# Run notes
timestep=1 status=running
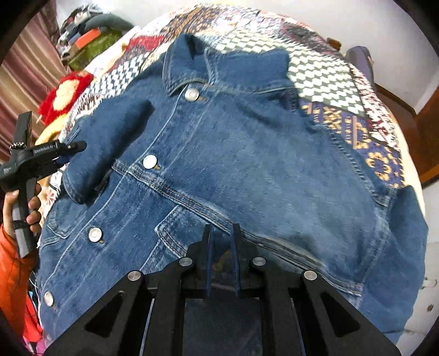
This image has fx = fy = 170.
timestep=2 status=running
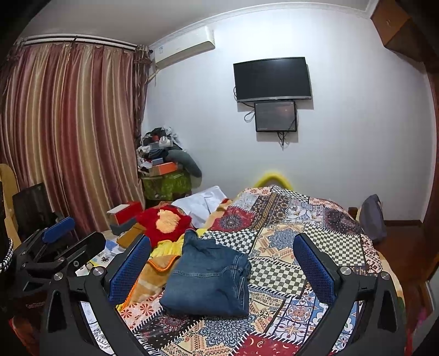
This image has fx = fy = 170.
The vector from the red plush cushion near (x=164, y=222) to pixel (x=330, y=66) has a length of 191.6 cm.
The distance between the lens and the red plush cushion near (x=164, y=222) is 80.0 cm.
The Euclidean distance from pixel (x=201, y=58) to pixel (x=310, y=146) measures 160.3 cm.
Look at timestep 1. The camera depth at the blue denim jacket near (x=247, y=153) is 16.9 cm.
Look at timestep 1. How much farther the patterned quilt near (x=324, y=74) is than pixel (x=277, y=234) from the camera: 7.6 cm.
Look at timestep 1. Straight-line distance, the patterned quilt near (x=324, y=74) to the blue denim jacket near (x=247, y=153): 23.3 cm.
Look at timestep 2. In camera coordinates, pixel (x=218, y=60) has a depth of 152.7 cm.
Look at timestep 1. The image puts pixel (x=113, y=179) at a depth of 17.2 cm.
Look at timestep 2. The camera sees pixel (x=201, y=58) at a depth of 159.5 cm.
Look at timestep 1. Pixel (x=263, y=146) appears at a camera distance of 16.9 cm.
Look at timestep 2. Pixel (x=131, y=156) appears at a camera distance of 177.5 cm.
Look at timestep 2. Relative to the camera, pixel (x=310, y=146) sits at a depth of 144.5 cm.
